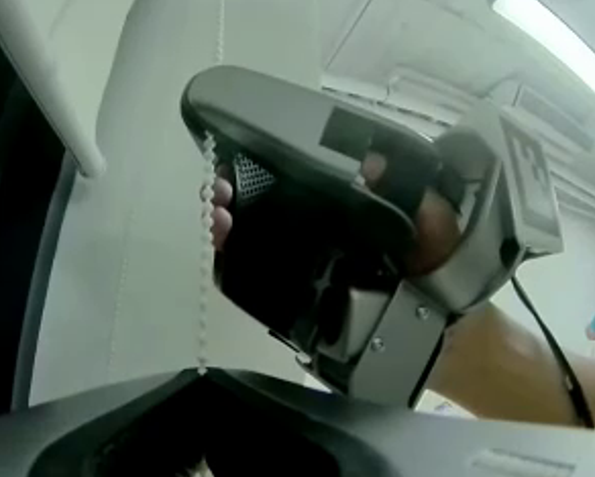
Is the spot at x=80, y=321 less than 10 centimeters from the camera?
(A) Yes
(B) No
B
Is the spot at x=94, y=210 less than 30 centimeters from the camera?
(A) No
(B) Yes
B
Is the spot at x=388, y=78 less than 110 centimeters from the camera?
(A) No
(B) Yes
A
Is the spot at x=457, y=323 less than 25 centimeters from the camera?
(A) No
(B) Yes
B
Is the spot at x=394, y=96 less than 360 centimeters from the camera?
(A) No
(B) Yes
B
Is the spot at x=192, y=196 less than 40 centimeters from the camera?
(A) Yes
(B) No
A
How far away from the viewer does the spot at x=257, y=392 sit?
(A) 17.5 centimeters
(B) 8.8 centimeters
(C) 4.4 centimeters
B
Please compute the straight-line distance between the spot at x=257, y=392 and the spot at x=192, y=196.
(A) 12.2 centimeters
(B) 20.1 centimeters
B
